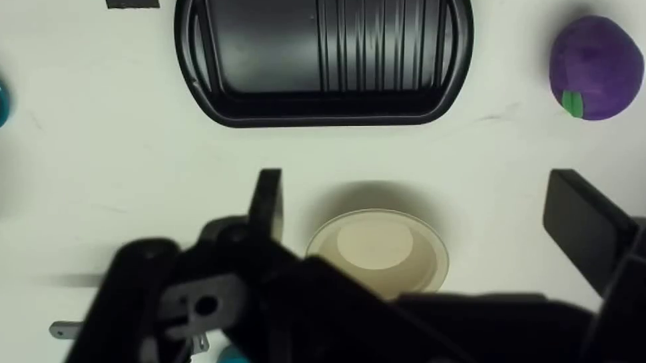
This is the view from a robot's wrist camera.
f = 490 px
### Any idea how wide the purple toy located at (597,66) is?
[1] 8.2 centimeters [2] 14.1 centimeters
1

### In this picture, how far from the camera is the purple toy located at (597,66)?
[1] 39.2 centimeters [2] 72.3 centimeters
1

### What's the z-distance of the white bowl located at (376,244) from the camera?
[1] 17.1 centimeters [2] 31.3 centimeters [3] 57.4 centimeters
3

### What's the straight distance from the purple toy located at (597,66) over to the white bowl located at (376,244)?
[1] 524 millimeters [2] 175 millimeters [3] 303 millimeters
3

